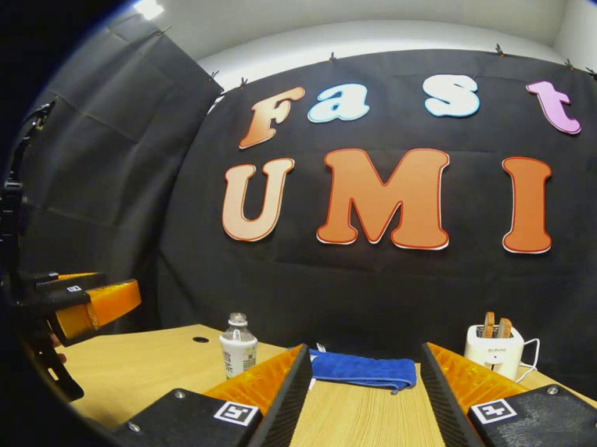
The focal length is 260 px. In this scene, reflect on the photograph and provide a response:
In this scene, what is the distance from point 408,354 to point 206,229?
81.3cm

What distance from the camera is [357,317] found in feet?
1.954

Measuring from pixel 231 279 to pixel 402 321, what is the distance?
0.556 metres

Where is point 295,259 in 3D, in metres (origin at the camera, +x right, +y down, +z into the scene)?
(-0.011, 0.114, 0.706)

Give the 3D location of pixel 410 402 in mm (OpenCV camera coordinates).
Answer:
(188, 399, 327)

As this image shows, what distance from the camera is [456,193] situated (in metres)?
0.522

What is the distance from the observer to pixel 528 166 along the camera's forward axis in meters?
0.431

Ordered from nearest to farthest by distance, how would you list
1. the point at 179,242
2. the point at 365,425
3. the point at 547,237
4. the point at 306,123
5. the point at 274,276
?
the point at 365,425 < the point at 547,237 < the point at 274,276 < the point at 306,123 < the point at 179,242

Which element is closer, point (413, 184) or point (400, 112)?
point (413, 184)

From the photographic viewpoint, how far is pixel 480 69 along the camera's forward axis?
0.565 m

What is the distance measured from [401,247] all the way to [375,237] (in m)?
0.074

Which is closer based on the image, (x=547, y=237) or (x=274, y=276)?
(x=547, y=237)

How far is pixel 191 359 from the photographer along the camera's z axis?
1.696 ft

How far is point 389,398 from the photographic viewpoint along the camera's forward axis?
1.171ft

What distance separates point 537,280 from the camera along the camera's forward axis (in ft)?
1.234

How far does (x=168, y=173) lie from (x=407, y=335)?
3.828ft

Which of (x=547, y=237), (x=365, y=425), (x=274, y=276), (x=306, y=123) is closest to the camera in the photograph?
(x=365, y=425)

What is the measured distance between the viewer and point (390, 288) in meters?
0.567

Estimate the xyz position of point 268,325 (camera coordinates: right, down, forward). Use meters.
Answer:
(-0.108, 0.354, 0.717)

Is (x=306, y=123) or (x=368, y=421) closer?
(x=368, y=421)

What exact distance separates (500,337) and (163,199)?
127.0cm

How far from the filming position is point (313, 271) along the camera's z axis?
2.211ft

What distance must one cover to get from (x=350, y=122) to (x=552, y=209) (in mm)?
675
